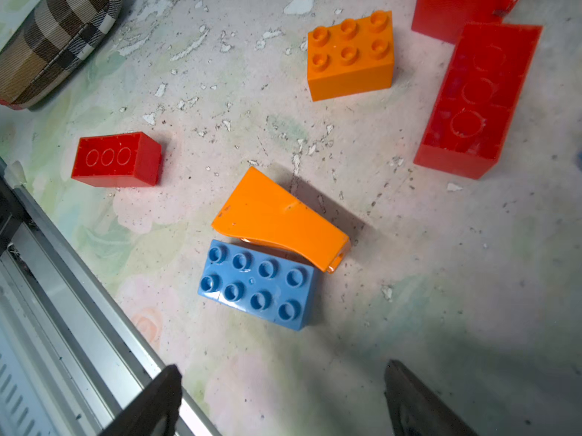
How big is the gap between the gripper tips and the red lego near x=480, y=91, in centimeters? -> 14.9 centimeters
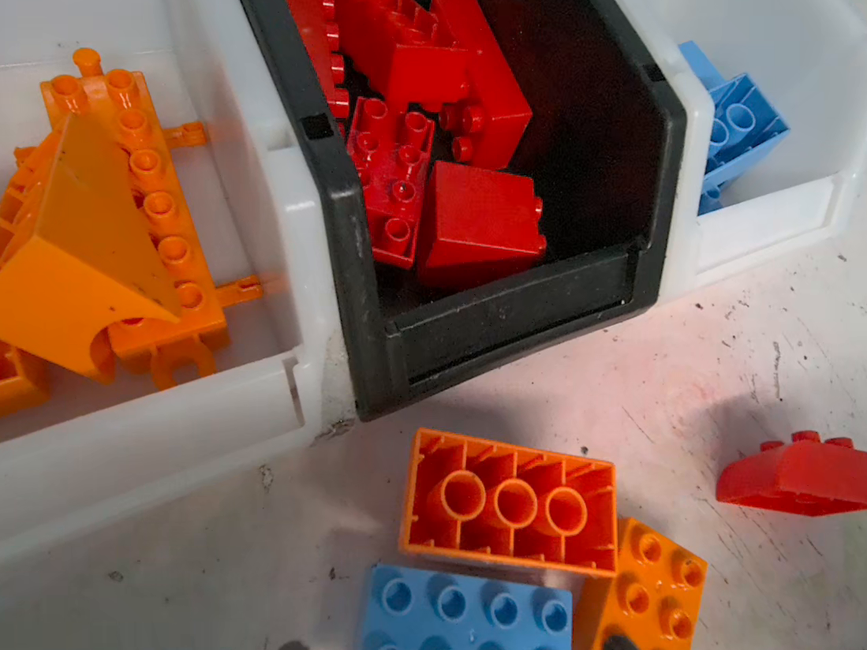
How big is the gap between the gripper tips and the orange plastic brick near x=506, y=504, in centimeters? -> 6.7 centimeters
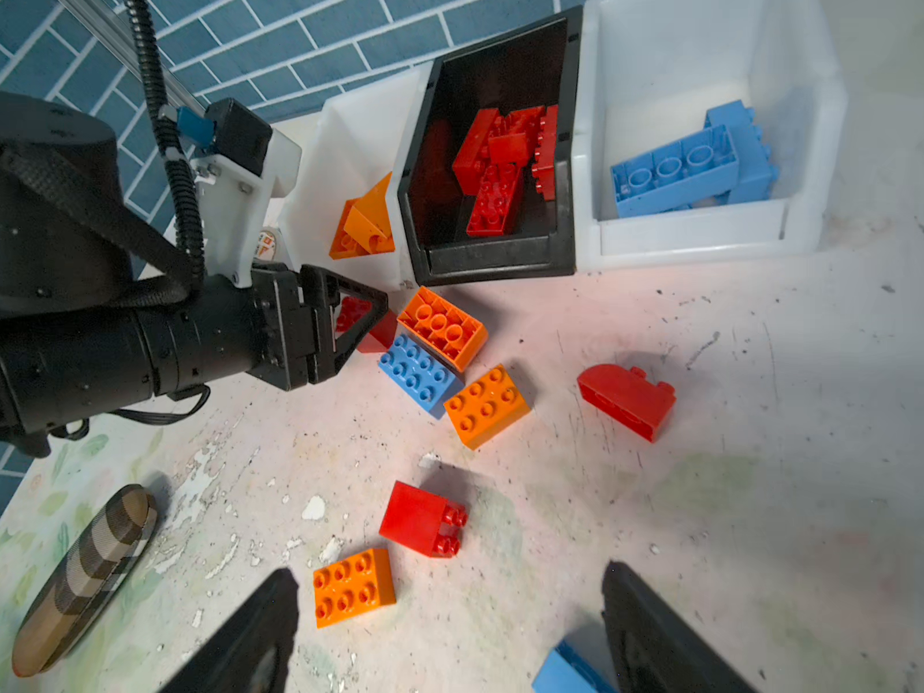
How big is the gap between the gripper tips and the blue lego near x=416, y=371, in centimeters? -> 20.1 centimeters
